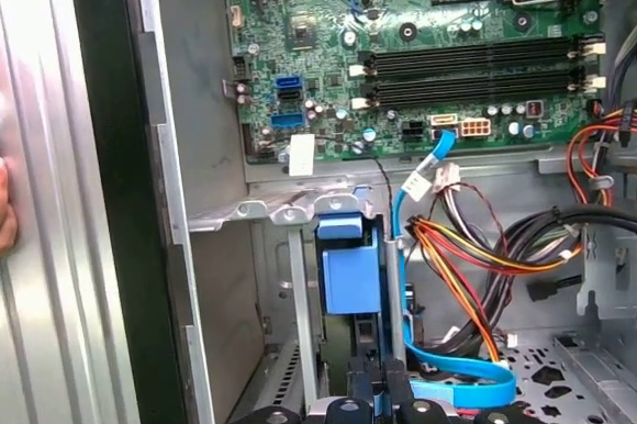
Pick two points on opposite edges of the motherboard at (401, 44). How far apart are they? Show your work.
Actual span ≈ 24.0 cm
Endpoints: (232, 51), (599, 38)
Span in the image = √((599 − 232)² + (51 − 38)²) = 367 px
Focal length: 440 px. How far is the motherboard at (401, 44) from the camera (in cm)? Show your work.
Depth = focal length × actual span / span in the image = 440 × 24.0 / 367 = 28.8 cm
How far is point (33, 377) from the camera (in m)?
0.361
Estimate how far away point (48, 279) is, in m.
0.350
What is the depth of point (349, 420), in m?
0.106
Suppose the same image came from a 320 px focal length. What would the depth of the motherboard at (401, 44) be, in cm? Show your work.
Depth = focal length × actual span / span in the image = 320 × 24.0 / 367 = 20.9 cm
